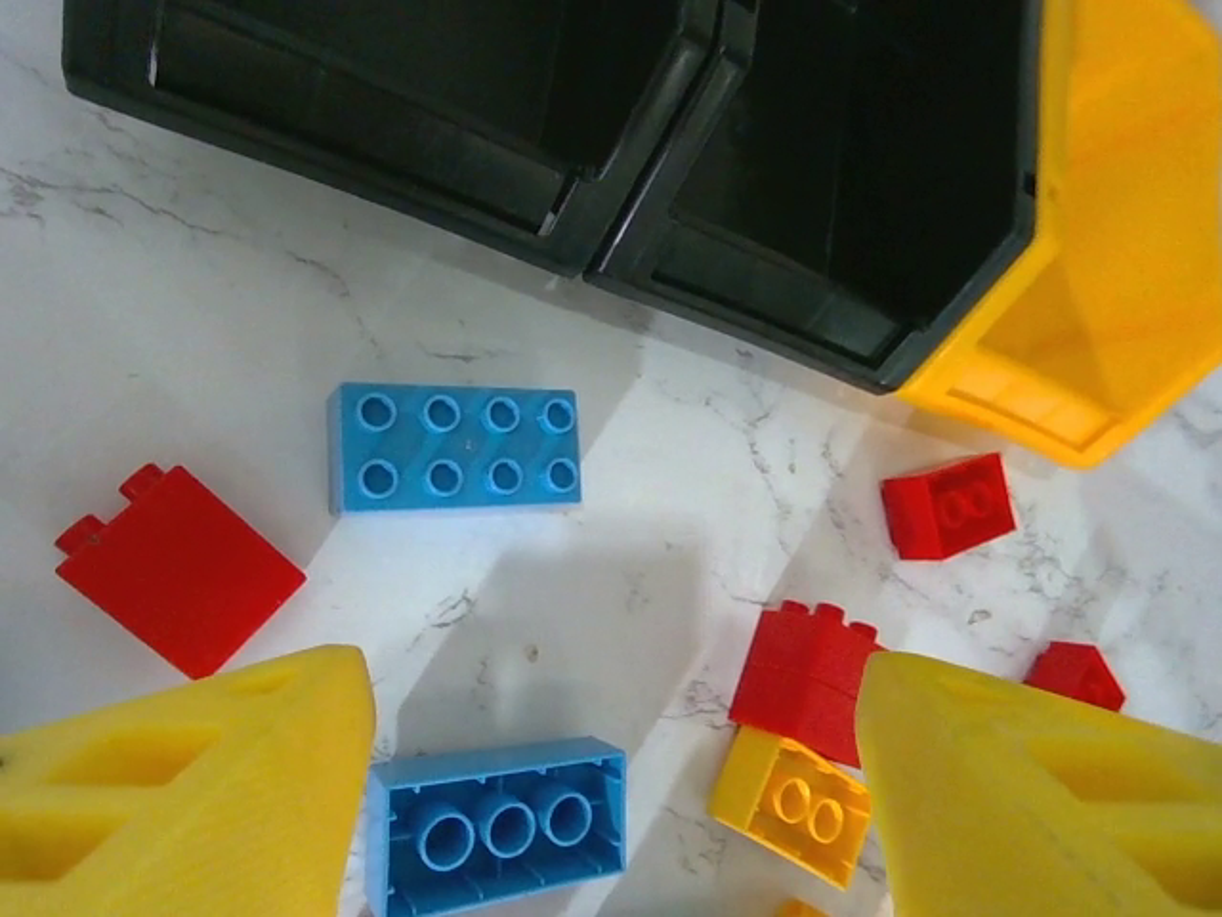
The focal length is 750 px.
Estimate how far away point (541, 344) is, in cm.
22.7
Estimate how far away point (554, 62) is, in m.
0.233
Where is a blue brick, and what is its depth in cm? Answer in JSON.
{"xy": [413, 447], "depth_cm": 18.4}
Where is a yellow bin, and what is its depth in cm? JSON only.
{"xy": [1100, 325], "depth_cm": 31.3}
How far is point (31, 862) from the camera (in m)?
0.060
